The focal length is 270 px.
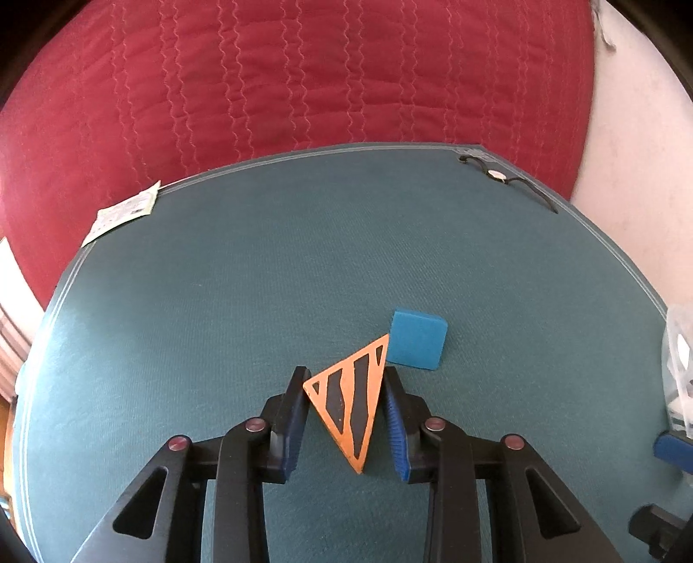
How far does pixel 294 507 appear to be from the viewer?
3.71 inches

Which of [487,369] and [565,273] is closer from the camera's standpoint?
[487,369]

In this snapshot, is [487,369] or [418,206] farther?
[418,206]

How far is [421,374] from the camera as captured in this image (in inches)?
5.50

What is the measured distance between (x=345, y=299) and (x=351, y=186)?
175mm

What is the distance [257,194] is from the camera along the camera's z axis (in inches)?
11.16

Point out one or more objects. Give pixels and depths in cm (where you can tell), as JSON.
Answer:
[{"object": "paper slip", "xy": [124, 212]}, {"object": "blue wedge", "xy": [416, 338], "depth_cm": 13.9}, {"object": "teal table", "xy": [217, 303], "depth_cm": 17.5}]

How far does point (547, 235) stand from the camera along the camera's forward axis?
23.8 cm

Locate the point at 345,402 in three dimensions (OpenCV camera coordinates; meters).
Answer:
(-0.001, 0.036, 0.095)

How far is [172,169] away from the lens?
348mm

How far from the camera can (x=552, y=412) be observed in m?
0.116

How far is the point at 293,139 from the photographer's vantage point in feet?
1.279

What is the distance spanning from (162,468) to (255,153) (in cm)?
46.6

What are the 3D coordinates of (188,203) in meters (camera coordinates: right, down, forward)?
(-0.209, -0.132, 0.286)

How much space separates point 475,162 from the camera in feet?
1.225

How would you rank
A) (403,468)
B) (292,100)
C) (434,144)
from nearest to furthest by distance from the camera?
(403,468) < (292,100) < (434,144)

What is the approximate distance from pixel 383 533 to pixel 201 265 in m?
0.227

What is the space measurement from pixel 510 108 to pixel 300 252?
1.987 ft
